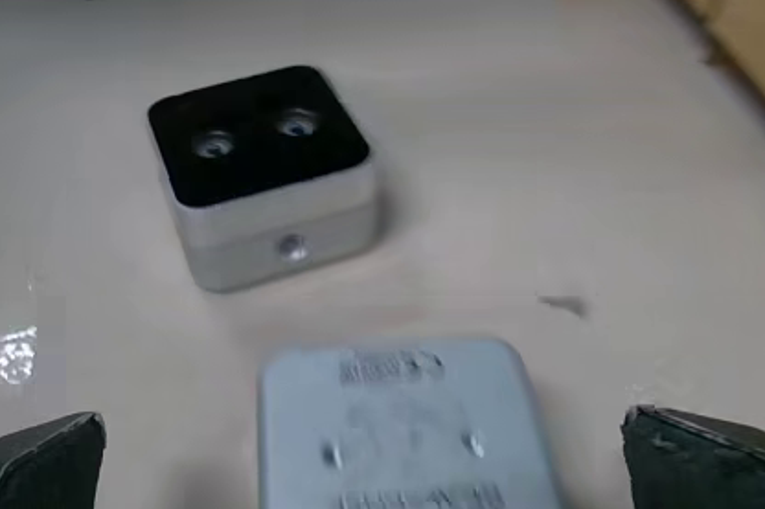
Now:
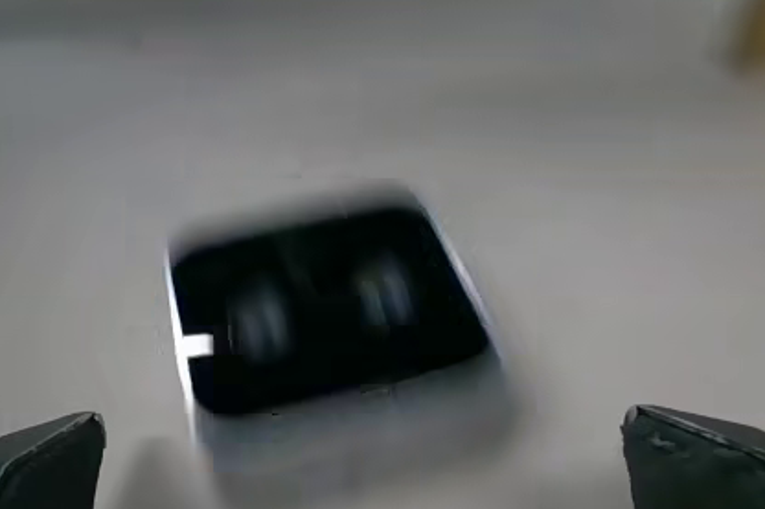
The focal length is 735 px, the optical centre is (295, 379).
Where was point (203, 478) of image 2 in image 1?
[187, 291]
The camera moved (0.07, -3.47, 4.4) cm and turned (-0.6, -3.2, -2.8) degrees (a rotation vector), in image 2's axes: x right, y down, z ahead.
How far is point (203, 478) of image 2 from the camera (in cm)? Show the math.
Same point in image 1: (187, 291)
Lens distortion: small
Corrected for the turn = (187, 291) rotated by (0.6, 3.2, 2.8) degrees = (233, 280)
Shift in y = 280 − 478 = -198 px
Pixels from centre = 280 − 379 = -99 px
Depth = (focal length × move down − pixels from centre × move ahead) / shift = (735 × (-3.47) − (-99) × 4.4) / (-198) = (-2550.45 − (-435.6)) / (-198) = -2114.85 / (-198) = 10.7 cm
